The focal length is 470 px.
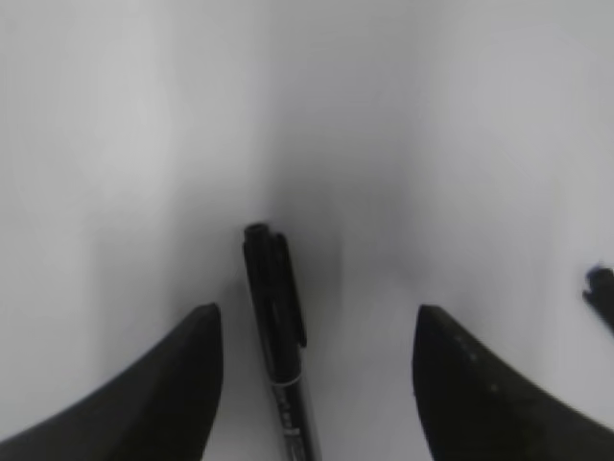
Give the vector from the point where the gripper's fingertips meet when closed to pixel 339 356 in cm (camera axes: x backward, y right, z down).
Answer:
(-4.1, 0.8, 1.3)

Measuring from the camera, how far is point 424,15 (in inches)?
5.43

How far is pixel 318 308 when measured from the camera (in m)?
0.155

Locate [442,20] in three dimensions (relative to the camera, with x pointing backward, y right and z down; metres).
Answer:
(-0.139, 0.040, -0.056)

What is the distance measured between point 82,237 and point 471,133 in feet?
0.400

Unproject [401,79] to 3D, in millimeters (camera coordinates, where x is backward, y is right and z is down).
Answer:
(-141, 28, -40)

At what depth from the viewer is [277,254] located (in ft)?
0.476

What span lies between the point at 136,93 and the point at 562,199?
0.451ft

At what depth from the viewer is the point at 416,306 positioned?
160 millimetres

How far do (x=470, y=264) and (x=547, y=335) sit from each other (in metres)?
0.042

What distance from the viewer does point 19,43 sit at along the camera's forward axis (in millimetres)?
126

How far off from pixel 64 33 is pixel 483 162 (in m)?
0.127

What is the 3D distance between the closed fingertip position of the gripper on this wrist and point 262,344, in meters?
0.033

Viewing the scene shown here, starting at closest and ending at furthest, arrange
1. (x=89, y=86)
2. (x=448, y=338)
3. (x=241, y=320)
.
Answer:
(x=448, y=338)
(x=89, y=86)
(x=241, y=320)

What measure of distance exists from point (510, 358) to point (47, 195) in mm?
161

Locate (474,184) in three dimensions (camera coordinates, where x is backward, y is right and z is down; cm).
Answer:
(-15.2, 5.4, -0.9)

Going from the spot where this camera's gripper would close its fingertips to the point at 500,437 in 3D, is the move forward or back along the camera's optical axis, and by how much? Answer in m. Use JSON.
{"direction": "back", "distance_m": 0.049}

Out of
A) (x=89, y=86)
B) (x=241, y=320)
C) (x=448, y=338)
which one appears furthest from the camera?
(x=241, y=320)

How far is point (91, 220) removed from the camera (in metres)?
0.139

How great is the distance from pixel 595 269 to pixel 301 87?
119mm

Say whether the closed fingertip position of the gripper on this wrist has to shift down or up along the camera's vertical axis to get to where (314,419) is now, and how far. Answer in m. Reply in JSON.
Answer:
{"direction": "down", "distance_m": 0.035}

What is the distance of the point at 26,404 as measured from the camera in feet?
0.490

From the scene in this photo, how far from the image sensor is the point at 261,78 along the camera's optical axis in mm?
136

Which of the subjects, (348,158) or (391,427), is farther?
(391,427)

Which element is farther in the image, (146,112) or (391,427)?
(391,427)

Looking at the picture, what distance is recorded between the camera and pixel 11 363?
146 millimetres

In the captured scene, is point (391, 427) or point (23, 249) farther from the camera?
point (391, 427)
